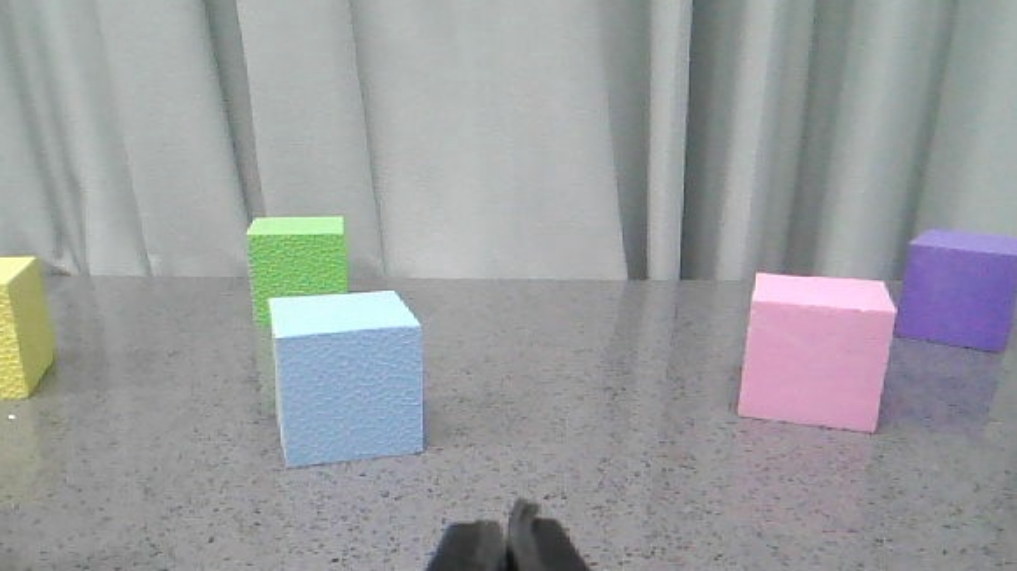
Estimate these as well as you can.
Would taping a card over the right half of the image leave the smooth blue block at pixel x=346, y=347 mostly uncovered? yes
Assuming the lens faces north, is the smooth blue block at pixel x=346, y=347 east or west of the purple cube at pixel x=961, y=275? west
Is the purple cube at pixel x=961, y=275 farther from the left or right edge of the photo? left
